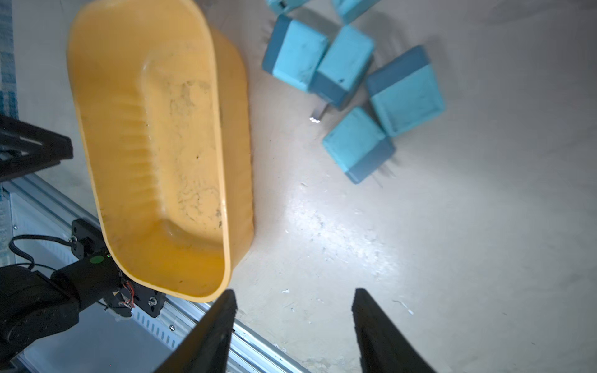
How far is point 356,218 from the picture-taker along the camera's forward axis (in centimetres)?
20.2

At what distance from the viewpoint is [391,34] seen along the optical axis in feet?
0.534

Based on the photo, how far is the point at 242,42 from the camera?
0.204m

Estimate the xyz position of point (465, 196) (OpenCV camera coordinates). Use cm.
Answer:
(13.9, 0.8, 16.9)

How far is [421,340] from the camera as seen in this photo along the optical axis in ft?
0.679

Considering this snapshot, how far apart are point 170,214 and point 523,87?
37.0cm

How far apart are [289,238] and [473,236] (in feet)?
0.545

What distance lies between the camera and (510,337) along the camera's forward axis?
181mm

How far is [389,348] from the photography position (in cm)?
6.3

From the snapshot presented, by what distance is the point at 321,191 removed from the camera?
0.208 metres

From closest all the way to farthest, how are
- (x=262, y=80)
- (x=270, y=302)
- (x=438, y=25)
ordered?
(x=438, y=25), (x=262, y=80), (x=270, y=302)

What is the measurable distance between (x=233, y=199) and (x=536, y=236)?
0.795 feet

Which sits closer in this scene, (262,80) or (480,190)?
(480,190)

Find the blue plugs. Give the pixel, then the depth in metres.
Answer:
(349,64), 0.140 metres

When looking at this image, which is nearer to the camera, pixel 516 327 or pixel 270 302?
pixel 516 327

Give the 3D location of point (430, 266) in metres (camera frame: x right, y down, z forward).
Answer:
(0.123, 0.069, 0.190)

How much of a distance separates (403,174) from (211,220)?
221mm

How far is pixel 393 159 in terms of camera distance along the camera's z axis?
0.181m
